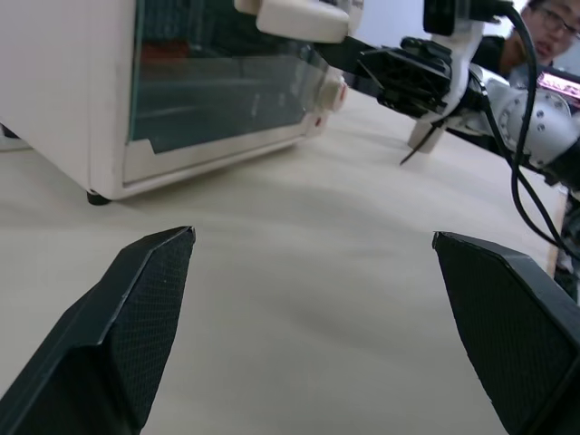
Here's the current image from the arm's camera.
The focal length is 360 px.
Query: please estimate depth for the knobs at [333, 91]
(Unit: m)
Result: ~0.43 m
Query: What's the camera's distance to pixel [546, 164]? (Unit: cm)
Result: ~31 cm
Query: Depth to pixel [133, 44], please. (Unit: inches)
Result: ~8 in
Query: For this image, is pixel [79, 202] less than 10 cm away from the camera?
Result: No
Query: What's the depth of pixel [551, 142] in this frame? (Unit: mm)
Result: ~299 mm
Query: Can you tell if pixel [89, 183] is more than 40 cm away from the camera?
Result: No
